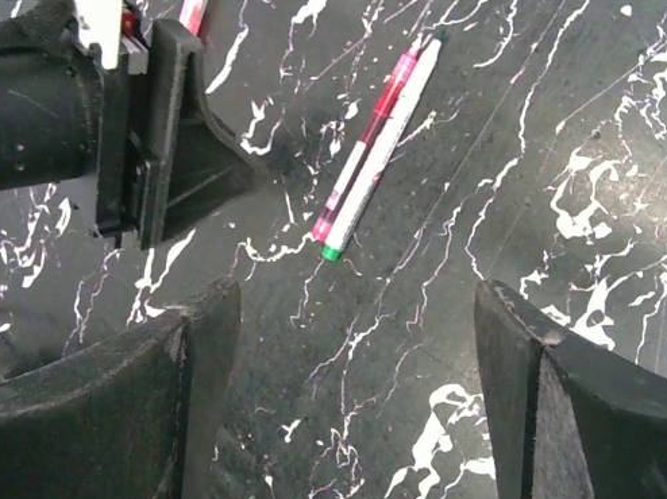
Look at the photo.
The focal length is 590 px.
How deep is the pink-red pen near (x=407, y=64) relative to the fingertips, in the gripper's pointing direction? 17.9 cm
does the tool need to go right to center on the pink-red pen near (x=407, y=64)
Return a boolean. True
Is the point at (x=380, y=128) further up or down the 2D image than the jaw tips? Up
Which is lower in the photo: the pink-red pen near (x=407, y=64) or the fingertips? The fingertips
